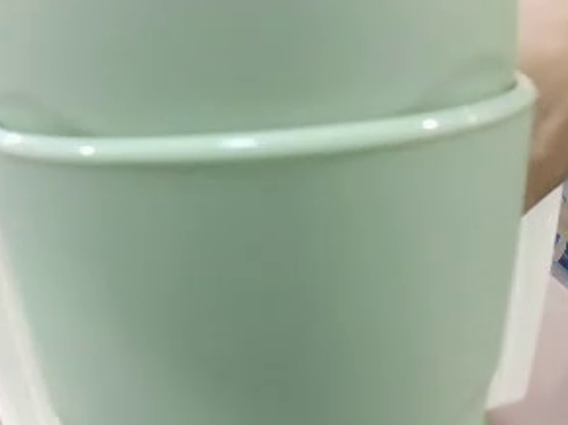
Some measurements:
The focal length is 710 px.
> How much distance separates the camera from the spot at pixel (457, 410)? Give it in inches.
Approximately 3.5 inches
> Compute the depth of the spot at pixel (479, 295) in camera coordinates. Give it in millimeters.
Approximately 82 millimeters
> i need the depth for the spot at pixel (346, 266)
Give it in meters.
Approximately 0.070 meters
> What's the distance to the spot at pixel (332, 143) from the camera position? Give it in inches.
Approximately 2.6 inches
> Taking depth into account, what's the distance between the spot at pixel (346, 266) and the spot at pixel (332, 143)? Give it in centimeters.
Approximately 1.3 centimeters
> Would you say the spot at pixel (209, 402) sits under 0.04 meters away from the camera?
No
